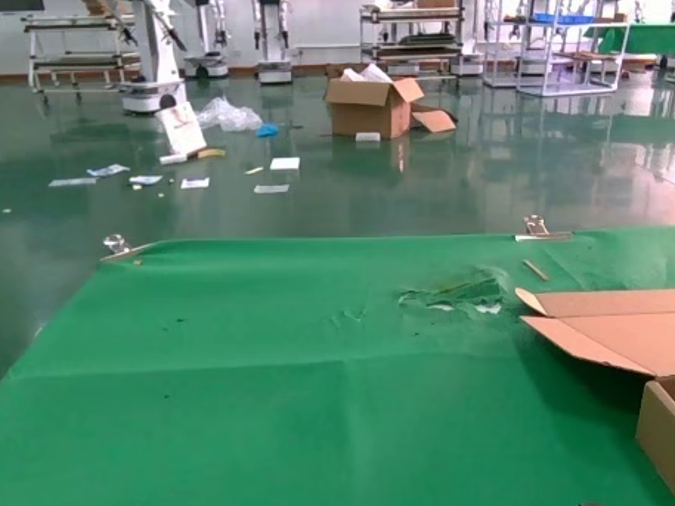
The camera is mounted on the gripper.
(1) Camera distance of the point at (x=454, y=77) (centimeters)?
Solution: About 539.7 cm.
(2) In this image, which is closer: the point at (x=390, y=105) or the point at (x=634, y=164)?
Solution: The point at (x=634, y=164).
(3) What's the depth to the point at (x=305, y=462) (centimeters)?
Solution: About 42.8 cm.
(4) distance camera the point at (x=180, y=406)
I need it in centimeters.
Solution: About 49.6 cm.
(5) From this vantage point, how far off is the point at (x=448, y=363) (centimeters)?
Solution: About 53.8 cm.
(6) Estimate depth: the point at (x=395, y=353). I need it in centimeters.
Solution: About 55.7 cm.
